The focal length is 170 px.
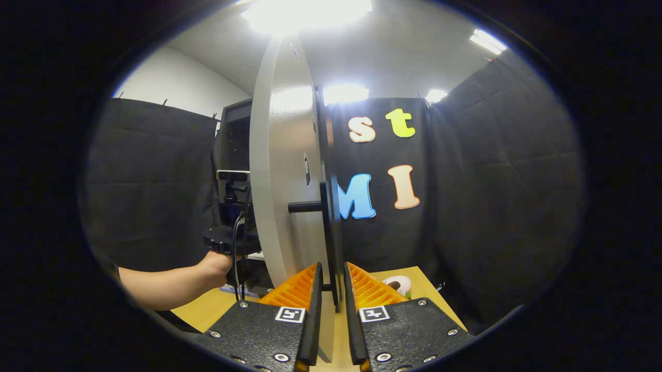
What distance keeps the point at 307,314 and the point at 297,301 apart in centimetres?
1.5

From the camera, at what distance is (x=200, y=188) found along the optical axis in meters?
0.893

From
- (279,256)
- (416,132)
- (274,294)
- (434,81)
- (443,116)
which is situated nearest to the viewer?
(274,294)

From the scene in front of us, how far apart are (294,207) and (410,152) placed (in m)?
0.978

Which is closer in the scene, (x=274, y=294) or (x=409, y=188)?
(x=274, y=294)

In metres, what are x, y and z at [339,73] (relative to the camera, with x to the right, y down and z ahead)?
(0.084, -1.616, 1.535)

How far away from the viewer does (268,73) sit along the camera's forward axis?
4.51 inches

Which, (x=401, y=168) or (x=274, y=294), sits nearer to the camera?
(x=274, y=294)

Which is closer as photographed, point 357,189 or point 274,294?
point 274,294

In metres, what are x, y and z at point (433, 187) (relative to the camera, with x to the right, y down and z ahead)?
(0.612, -0.019, 0.864)

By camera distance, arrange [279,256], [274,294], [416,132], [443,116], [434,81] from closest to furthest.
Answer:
[274,294]
[279,256]
[443,116]
[416,132]
[434,81]

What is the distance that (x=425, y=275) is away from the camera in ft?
2.711

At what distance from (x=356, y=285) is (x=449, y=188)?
0.921 meters

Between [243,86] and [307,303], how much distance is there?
2.037 metres

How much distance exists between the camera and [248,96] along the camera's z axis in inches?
54.64

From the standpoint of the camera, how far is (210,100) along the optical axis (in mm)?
935

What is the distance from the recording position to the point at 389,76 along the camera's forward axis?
4.847 feet

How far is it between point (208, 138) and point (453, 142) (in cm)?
163.9

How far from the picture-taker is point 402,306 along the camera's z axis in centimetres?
5.8

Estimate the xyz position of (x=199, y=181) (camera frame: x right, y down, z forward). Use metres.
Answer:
(-0.932, -0.068, 0.886)

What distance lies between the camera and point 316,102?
1.342 ft

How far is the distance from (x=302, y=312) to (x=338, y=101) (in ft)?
4.229

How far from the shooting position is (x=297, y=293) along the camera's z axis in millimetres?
86
